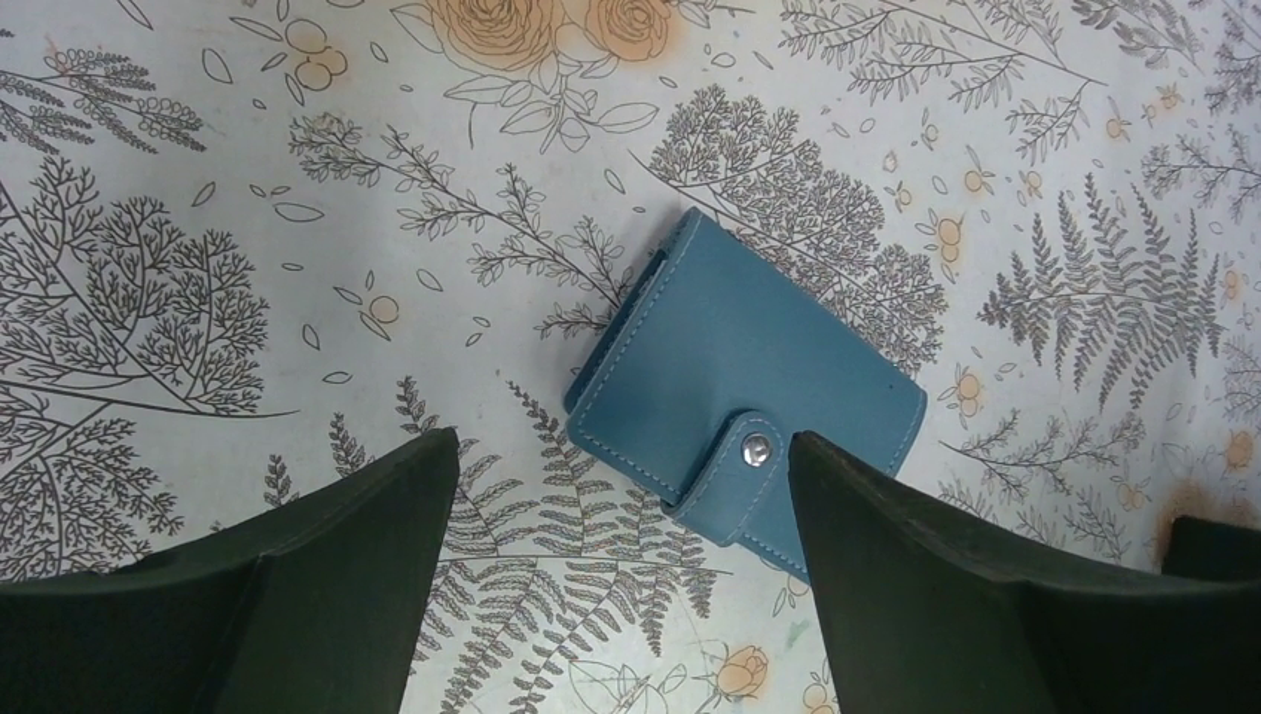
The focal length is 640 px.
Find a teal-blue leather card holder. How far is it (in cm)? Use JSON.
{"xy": [729, 368], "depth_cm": 18.7}
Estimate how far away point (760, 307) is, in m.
0.191
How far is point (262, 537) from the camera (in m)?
0.084
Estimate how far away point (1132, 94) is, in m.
0.278
